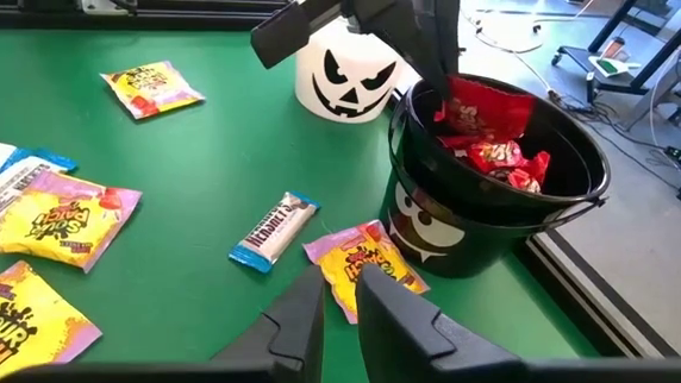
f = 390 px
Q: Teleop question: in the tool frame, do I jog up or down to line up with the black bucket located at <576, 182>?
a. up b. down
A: b
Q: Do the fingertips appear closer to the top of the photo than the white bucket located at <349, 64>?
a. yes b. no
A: b
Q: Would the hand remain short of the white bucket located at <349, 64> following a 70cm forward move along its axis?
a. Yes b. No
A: b
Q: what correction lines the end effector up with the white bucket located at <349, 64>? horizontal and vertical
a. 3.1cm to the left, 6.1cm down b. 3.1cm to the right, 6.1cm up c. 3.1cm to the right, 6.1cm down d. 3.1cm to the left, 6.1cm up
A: b
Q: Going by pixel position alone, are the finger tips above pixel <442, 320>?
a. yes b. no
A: a
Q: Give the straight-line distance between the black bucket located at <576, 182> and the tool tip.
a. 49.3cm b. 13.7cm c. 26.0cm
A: c
